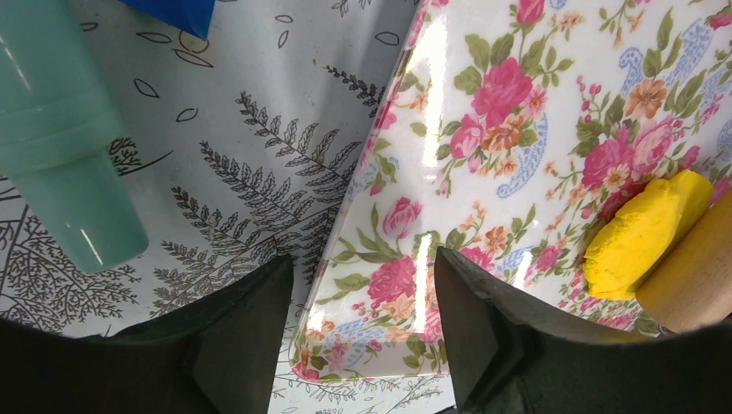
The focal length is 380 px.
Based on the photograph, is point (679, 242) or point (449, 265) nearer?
point (449, 265)

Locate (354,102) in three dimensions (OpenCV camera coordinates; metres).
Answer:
(-0.004, -0.036, 0.130)

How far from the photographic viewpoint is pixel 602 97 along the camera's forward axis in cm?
16.5

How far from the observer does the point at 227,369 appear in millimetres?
82

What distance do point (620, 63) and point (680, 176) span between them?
0.298 ft

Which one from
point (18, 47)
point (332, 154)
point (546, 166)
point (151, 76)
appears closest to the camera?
point (18, 47)

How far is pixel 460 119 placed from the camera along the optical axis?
14.5 centimetres

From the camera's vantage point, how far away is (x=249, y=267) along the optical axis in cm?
14.6

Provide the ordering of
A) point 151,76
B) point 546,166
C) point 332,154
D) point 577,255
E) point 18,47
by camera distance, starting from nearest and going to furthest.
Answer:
point 18,47
point 151,76
point 332,154
point 546,166
point 577,255

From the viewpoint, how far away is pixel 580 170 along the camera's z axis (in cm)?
18.3

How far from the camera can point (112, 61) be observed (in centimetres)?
10.0

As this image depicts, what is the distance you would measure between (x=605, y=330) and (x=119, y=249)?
118 mm

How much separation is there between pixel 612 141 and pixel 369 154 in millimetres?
126

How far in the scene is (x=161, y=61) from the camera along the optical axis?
0.342ft

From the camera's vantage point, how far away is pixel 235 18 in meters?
0.11

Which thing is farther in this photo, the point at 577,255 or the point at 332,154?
the point at 577,255

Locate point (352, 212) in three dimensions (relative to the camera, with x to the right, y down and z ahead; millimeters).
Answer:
(-5, 2, 148)

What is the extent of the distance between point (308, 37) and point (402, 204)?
2.85 inches

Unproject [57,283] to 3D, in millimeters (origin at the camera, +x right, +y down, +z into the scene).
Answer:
(-101, 25, 123)

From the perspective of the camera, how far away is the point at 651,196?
199mm

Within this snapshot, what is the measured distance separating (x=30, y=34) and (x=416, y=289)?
0.16 metres

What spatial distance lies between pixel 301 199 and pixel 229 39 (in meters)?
0.06

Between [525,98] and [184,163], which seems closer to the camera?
[184,163]
